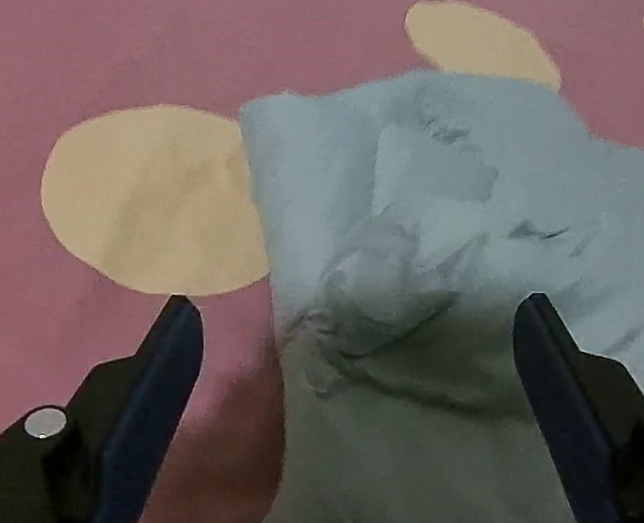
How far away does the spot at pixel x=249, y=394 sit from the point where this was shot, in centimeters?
Around 18.5 centimeters.
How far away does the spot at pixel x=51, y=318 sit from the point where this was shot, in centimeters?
Around 18.0 centimeters.
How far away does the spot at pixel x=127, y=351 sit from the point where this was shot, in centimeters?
Around 18.2 centimeters.
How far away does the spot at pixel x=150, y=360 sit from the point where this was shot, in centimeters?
Around 9.6 centimeters.
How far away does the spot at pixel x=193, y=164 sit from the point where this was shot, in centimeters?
Around 23.5 centimeters.
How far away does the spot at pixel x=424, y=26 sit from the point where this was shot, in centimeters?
Around 33.9 centimeters.
